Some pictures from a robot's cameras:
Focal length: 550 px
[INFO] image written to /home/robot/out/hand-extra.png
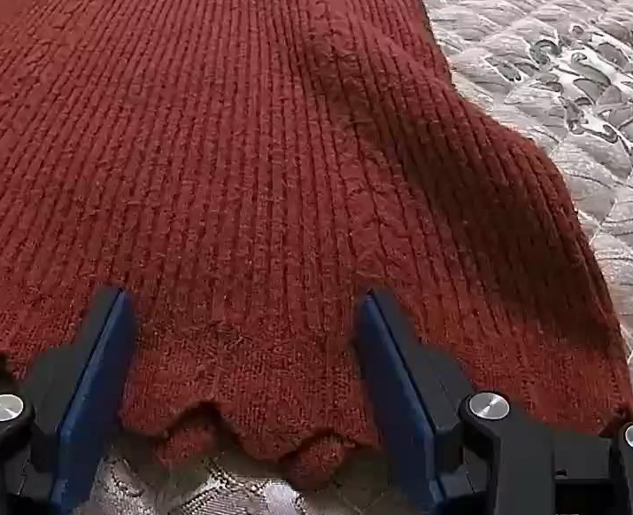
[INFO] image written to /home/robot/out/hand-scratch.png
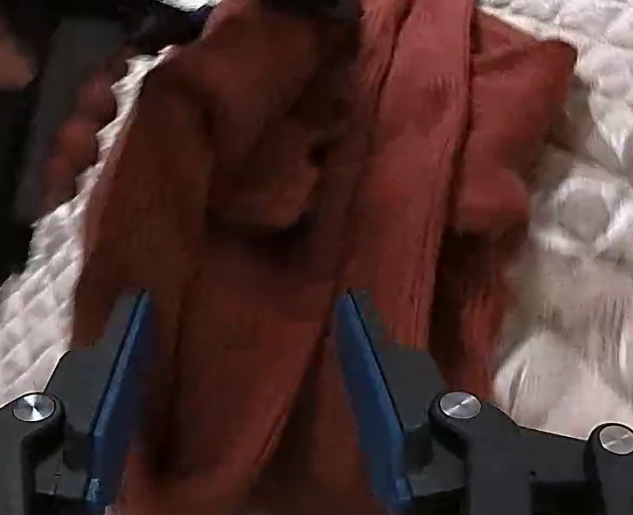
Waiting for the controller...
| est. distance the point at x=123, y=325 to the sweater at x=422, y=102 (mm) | 137 |
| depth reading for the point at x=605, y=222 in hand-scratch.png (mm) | 159 |
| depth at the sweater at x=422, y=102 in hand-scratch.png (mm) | 192 |
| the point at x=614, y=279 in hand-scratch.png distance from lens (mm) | 149 |
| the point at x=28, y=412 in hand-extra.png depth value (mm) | 74 |
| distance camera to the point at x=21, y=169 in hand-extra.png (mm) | 139 |
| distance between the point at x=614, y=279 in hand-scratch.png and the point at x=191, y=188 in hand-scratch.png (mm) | 136 |
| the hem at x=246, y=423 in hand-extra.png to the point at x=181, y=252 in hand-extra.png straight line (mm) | 46 |
